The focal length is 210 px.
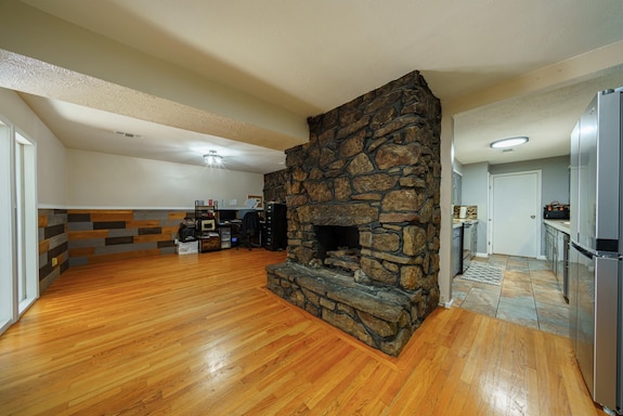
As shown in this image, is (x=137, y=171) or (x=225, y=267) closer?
(x=225, y=267)

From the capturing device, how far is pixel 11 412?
3.16 ft

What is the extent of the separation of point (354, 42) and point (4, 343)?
3387 mm

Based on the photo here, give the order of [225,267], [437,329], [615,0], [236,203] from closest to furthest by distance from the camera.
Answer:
[615,0]
[437,329]
[225,267]
[236,203]

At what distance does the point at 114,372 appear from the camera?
125 cm

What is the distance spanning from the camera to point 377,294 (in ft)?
5.88

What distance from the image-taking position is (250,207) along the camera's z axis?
6.06 meters

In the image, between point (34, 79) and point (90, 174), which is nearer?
point (34, 79)

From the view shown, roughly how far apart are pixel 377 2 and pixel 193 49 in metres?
1.21

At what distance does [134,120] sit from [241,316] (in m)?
2.72

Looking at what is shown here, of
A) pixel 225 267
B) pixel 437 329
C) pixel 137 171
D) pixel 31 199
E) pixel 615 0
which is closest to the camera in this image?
pixel 615 0

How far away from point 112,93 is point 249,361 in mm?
2131

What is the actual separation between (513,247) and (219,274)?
6084 mm

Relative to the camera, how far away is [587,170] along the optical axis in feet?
4.15

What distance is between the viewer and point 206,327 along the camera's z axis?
1768mm

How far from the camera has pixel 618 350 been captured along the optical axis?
1.06 m

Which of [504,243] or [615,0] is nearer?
[615,0]

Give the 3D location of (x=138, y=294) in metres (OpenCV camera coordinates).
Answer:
(-2.14, 1.07, 2.44)

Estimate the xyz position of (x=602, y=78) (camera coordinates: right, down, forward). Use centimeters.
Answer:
(246, -109, 192)

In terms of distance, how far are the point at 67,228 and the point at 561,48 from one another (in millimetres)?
6476

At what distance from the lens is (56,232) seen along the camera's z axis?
9.72ft

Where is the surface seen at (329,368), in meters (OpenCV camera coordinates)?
(0.11, 1.06, 1.35)

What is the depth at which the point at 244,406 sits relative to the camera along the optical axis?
1.05 metres
